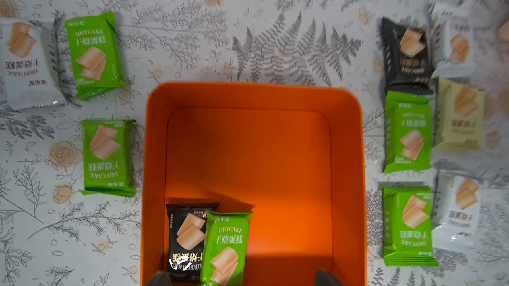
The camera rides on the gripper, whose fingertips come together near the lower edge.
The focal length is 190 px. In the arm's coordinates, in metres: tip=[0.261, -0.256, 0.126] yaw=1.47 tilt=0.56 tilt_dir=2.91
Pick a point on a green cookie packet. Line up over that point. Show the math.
Green cookie packet: at (227, 227)
Spot straight below the gripper: (231, 235)
Gap right in the image ≈ -0.004 m
Gap up in the image ≈ 0.007 m
Image right, in the arm's axes = (cos(yaw), sin(yaw)) = (cos(1.47), sin(1.47)) = (0.101, 0.995)
Image up, in the arm's axes = (-sin(yaw), cos(yaw)) = (-0.995, 0.101)
Move = gap right × image right + gap up × image up = -0.004 × (0.101, 0.995) + 0.007 × (-0.995, 0.101) = (-0.007, -0.003) m
Target = tip + move = (0.261, -0.256) + (-0.007, -0.003) = (0.254, -0.259) m
Distance to move = √((-0.007)² + (-0.003)²) = 0.008 m
Lined up before moving (within 0.02 m)? 0.008 < 0.02, so yes
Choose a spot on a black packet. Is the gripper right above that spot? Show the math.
Black packet: at (185, 259)
Spot straight below the gripper: (231, 235)
Gap right in the image ≈ -0.045 m
Gap up in the image ≈ -0.024 m
Image right, in the arm's axes = (cos(yaw), sin(yaw)) = (cos(1.47), sin(1.47)) = (0.101, 0.995)
Image up, in the arm's axes = (-sin(yaw), cos(yaw)) = (-0.995, 0.101)
Move = gap right × image right + gap up × image up = -0.045 × (0.101, 0.995) + (-0.024) × (-0.995, 0.101) = (0.019, -0.047) m
Target = tip + move = (0.261, -0.256) + (0.019, -0.047) = (0.280, -0.303) m
Distance to move = √(0.019² + (-0.047)²) = 0.051 m
Lined up (within 0.02 m)? 0.051 ≥ 0.02, so no
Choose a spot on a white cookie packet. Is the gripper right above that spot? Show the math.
White cookie packet: at (28, 39)
Spot straight below the gripper: (231, 235)
Gap right in the image ≈ -0.205 m
Gap up in the image ≈ 0.185 m
Image right, in the arm's axes = (cos(yaw), sin(yaw)) = (cos(1.47), sin(1.47)) = (0.101, 0.995)
Image up, in the arm's axes = (-sin(yaw), cos(yaw)) = (-0.995, 0.101)
Move = gap right × image right + gap up × image up = -0.205 × (0.101, 0.995) + 0.185 × (-0.995, 0.101) = (-0.205, -0.185) m
Target = tip + move = (0.261, -0.256) + (-0.205, -0.185) = (0.056, -0.441) m
Distance to move = √((-0.205)² + (-0.185)²) = 0.276 m
Lined up (within 0.02 m)? 0.276 ≥ 0.02, so no
